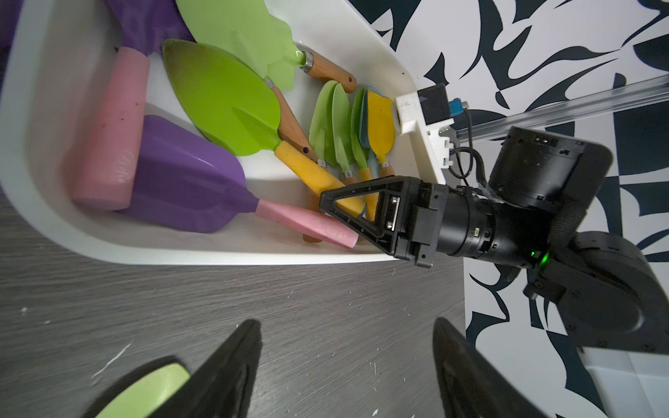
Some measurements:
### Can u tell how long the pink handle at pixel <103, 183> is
10.2 cm.

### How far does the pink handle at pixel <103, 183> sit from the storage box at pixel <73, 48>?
9.3 cm.

